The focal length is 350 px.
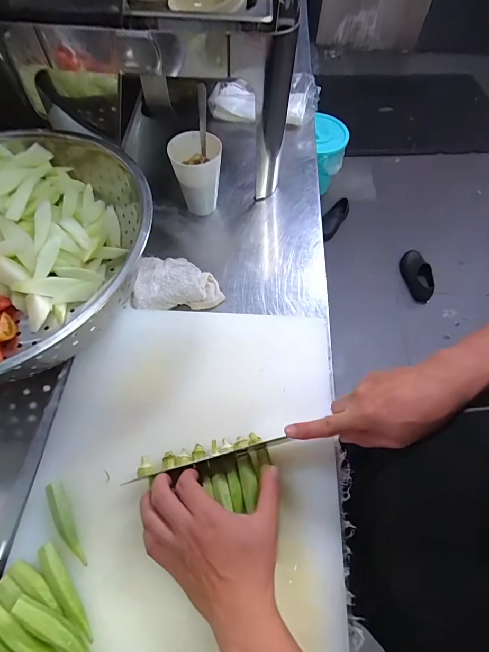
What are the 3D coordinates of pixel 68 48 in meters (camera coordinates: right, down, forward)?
(-0.339, -0.532, 0.664)

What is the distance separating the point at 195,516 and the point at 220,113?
2.613 ft

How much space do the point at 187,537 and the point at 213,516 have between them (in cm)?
2.9

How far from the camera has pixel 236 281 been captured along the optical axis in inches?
22.41

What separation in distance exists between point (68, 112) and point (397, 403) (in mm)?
652

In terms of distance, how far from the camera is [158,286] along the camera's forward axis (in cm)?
52.5

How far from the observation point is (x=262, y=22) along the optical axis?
0.457 metres

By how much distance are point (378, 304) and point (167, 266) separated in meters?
1.390

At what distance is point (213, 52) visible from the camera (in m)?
0.487

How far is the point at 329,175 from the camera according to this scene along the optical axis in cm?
180.9

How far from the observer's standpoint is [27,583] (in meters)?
0.340

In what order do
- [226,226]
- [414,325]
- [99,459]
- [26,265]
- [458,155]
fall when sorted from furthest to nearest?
[458,155] → [414,325] → [226,226] → [26,265] → [99,459]

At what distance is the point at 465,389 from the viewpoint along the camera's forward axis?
322 mm

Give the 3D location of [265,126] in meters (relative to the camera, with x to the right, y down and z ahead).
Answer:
(0.035, -0.329, 0.572)

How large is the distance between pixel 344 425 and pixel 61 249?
457 mm

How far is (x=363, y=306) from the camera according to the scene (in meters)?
1.698

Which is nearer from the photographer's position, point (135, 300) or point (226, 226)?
point (135, 300)

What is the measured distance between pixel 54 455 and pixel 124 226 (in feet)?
1.143

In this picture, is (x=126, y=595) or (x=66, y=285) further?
(x=66, y=285)

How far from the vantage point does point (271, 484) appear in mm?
365

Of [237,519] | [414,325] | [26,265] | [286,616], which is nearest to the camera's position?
[237,519]

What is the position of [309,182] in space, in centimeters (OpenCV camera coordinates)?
(12.7, -28.0, 67.4)

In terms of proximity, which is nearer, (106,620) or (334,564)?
(106,620)
